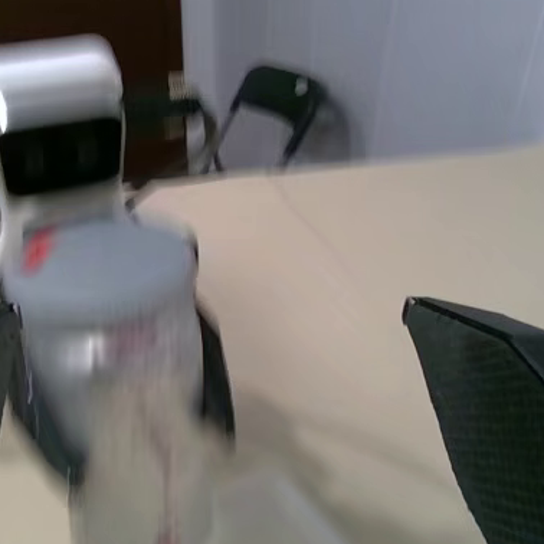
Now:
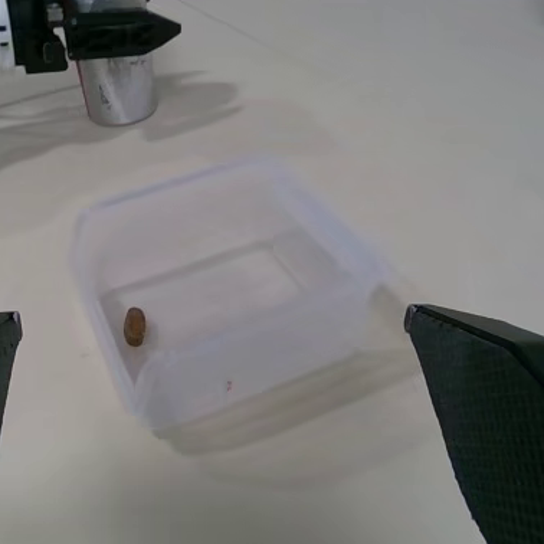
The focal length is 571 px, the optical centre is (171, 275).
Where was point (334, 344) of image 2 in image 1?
out of view
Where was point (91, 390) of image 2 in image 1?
out of view
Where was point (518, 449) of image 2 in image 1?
on the gripper
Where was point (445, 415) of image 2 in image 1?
on the gripper
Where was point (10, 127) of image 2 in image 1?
hidden
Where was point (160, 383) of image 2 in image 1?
out of view
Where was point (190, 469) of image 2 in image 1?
out of view
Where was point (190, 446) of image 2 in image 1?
out of view
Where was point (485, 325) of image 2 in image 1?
on the gripper
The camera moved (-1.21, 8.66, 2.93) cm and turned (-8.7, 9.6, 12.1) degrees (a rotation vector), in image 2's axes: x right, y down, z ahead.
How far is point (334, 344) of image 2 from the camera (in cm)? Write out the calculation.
Same point in image 1: out of view, so can't triangulate
Depth ≈ 24.6 cm
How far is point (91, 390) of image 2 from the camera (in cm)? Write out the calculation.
Same point in image 1: out of view, so can't triangulate
Depth ≈ 25.0 cm
